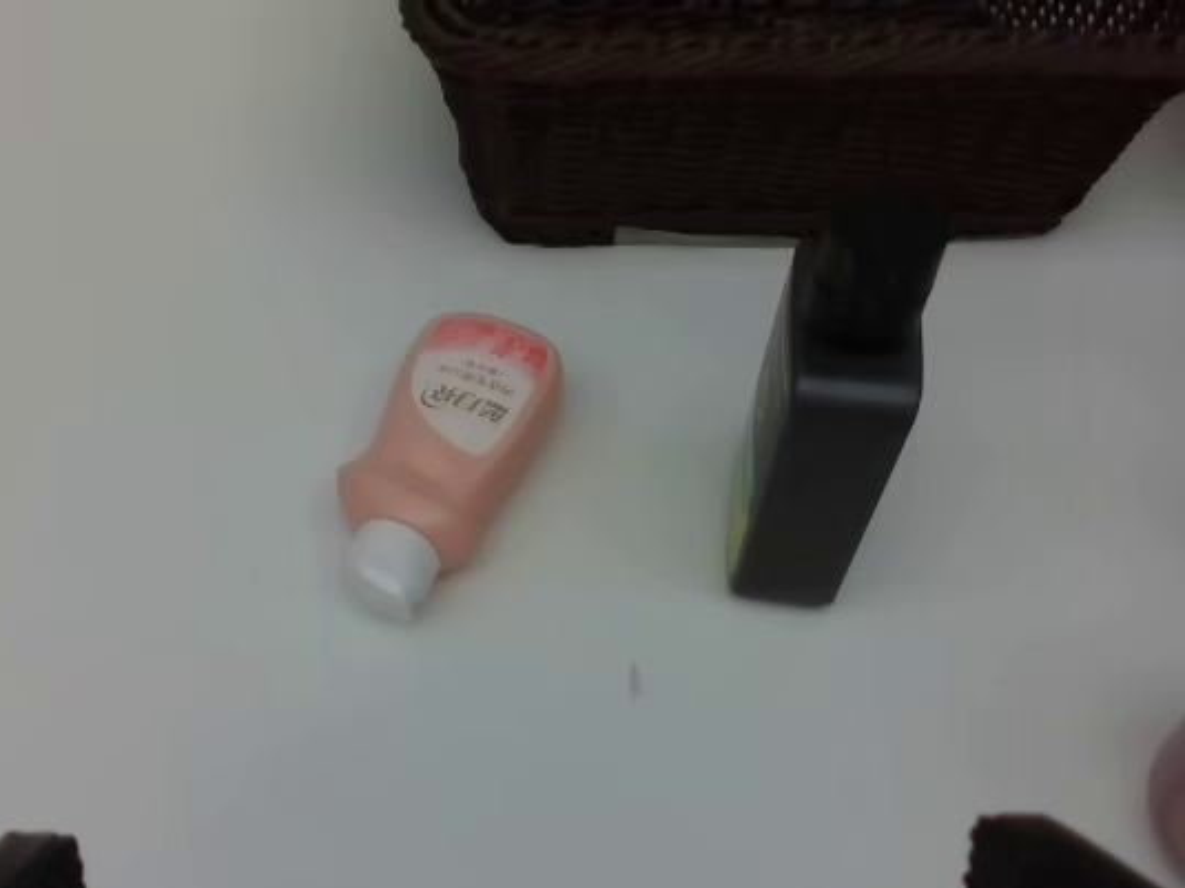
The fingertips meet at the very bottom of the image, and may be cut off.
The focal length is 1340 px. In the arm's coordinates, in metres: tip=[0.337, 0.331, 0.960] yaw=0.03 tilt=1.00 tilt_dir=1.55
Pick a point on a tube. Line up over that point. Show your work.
Tube: at (450, 455)
Spot straight below the gripper: below the picture
Error right in the picture ≈ 0.004 m
Error up in the picture ≈ 0.218 m
Picture right, in the arm's axes = (cos(yaw), sin(yaw)) = (cos(0.03), sin(0.03)) = (1.000, 0.030)
Picture up, in the arm's axes = (-sin(yaw), cos(yaw)) = (-0.030, 1.000)
Move = error right × picture right + error up × picture up = 0.004 × (1.000, 0.030) + 0.218 × (-0.030, 1.000) = (-0.003, 0.218) m
Goal = tip + move = (0.337, 0.331) + (-0.003, 0.218) = (0.334, 0.549) m
Length of the move = √((-0.003)² + 0.218²) = 0.218 m
Lined up to begin with (within 0.02 m)? 0.218 ≥ 0.02, so no
